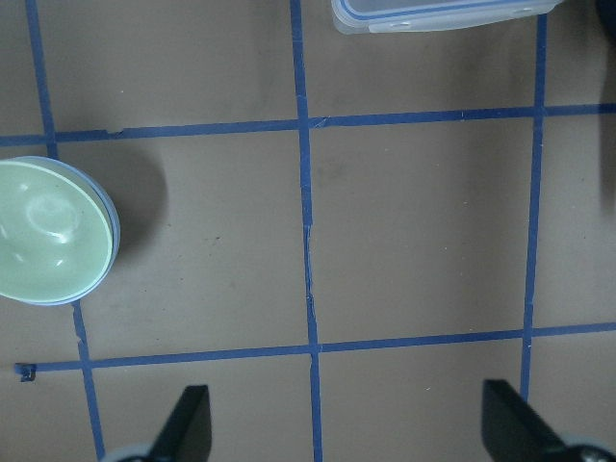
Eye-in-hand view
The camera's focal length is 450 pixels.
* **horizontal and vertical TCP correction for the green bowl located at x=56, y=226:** 25.9 cm left, then 3.1 cm up
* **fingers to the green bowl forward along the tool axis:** 27.8 cm
